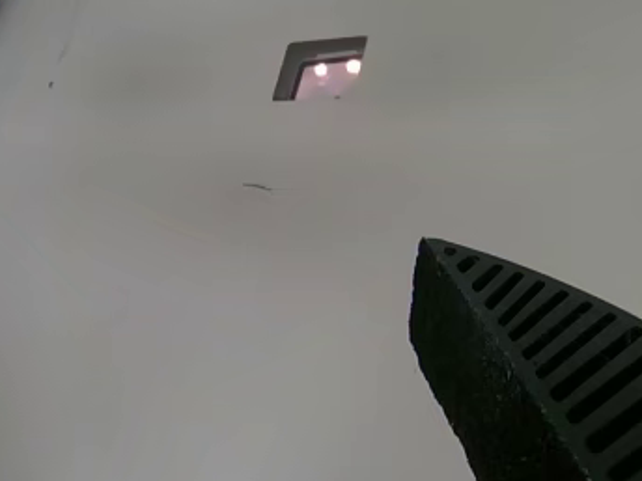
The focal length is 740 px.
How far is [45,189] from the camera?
1.918 ft

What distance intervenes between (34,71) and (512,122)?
43.5 centimetres

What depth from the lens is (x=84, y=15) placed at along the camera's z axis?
66.4cm

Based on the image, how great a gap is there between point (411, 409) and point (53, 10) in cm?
52.2

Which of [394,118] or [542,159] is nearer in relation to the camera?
[542,159]

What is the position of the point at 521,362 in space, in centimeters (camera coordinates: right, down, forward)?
(2.3, 1.4, 8.8)

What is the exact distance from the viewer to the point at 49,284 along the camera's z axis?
0.54 m

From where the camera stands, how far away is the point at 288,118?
20.65 inches

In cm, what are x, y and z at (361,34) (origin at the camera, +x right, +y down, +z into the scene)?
(2.7, -14.5, 53.4)

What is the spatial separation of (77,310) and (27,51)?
29.9 centimetres

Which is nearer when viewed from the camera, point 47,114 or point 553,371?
point 553,371

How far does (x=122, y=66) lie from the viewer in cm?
61.5

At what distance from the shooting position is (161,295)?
497mm

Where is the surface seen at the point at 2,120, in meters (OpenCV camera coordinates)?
(-0.292, -0.112, 0.645)

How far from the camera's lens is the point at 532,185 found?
1.443 feet

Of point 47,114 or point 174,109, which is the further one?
point 47,114

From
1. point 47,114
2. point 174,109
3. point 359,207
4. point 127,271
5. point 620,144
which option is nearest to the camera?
point 620,144

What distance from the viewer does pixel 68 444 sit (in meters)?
0.47

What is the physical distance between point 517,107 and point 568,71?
0.114ft

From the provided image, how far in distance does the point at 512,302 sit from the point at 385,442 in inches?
12.69

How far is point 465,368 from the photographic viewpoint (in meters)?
0.10

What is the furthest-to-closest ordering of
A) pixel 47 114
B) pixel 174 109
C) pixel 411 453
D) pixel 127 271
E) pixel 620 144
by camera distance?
pixel 47 114, pixel 174 109, pixel 127 271, pixel 620 144, pixel 411 453

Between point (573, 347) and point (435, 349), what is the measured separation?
26mm
